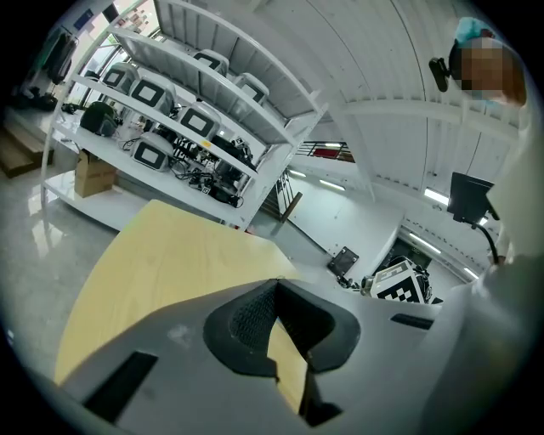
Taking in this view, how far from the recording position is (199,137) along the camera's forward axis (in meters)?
0.66

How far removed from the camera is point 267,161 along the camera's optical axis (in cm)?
141.0

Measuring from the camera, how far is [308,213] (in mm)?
5171

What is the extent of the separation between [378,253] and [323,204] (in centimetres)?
264.6

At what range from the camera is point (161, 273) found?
18.1 centimetres

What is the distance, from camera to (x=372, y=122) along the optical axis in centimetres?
150.7

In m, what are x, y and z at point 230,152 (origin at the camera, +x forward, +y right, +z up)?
(0.976, -0.358, 0.555)

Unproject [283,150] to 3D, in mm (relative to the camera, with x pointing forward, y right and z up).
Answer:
(1248, 102, 710)

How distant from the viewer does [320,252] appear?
426.4 centimetres

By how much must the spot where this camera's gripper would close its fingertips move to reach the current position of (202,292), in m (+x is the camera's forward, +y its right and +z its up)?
(0.098, -0.144, -0.089)

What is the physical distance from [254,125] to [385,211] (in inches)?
170.90

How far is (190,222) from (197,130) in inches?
32.30

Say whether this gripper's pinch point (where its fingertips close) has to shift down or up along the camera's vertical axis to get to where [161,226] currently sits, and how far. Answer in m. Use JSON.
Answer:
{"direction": "up", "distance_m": 0.032}

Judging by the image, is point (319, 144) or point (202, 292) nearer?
point (202, 292)

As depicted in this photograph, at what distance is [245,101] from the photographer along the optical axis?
0.68 metres

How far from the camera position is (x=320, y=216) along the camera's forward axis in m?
4.80

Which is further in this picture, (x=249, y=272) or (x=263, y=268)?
(x=263, y=268)

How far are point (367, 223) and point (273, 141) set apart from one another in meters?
3.90

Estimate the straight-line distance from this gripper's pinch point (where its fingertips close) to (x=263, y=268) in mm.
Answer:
331

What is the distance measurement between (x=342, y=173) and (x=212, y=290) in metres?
4.30

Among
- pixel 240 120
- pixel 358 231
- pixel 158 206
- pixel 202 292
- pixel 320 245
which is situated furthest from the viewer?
pixel 320 245

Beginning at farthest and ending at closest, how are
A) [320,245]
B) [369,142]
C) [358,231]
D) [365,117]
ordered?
[320,245]
[358,231]
[369,142]
[365,117]

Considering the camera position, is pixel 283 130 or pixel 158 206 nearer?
pixel 158 206

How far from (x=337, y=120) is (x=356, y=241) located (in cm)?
341.1

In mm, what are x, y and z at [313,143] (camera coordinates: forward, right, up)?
(5110, 1761, 3371)

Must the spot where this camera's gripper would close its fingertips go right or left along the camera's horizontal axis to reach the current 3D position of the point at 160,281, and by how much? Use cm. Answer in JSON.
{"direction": "left", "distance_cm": 20.5}

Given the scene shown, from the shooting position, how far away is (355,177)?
3232mm
